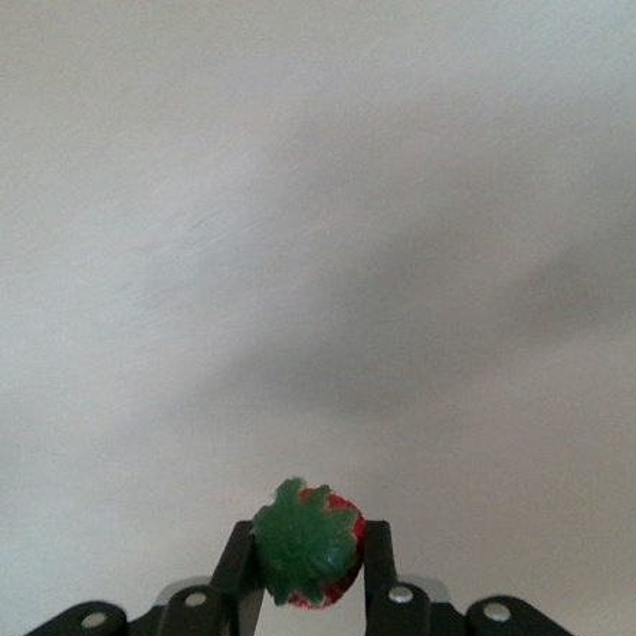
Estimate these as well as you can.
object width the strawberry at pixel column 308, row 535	2.8 cm
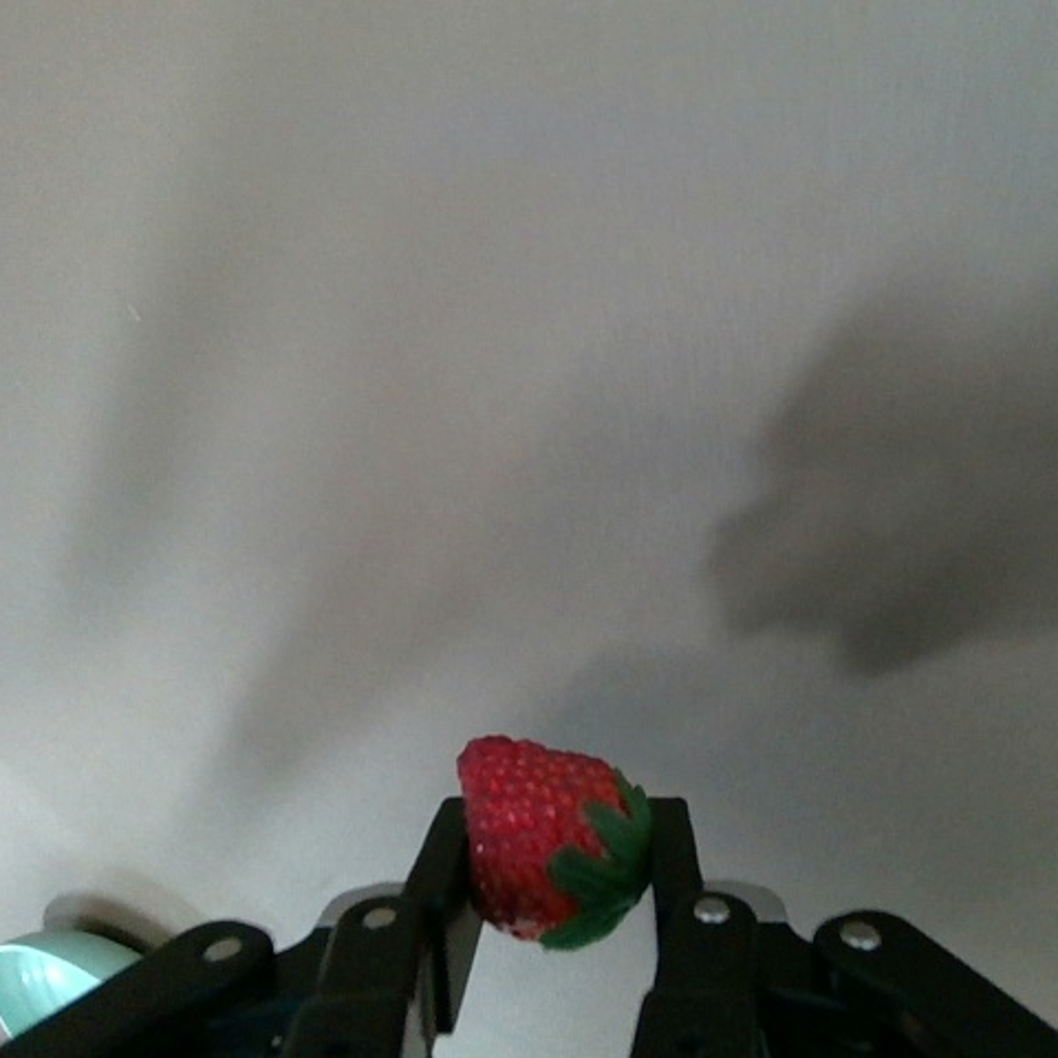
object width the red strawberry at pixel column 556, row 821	2.9 cm
